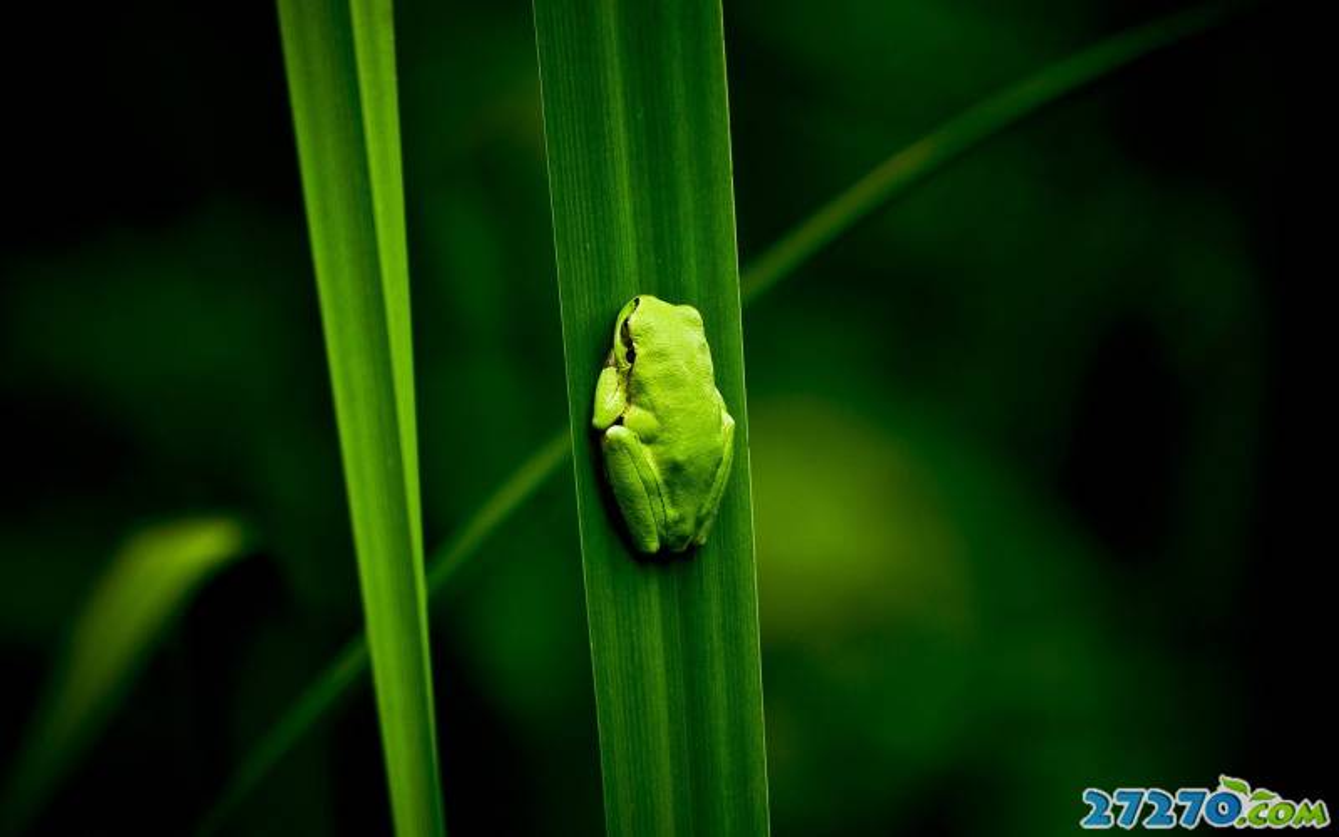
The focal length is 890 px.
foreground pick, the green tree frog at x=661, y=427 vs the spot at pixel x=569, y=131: spot at pixel x=569, y=131
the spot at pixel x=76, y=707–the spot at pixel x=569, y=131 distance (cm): 9.1
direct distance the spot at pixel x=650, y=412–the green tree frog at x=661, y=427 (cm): 0.3
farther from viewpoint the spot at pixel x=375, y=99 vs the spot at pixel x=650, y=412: spot at pixel x=650, y=412
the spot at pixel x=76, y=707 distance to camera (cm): 10.8
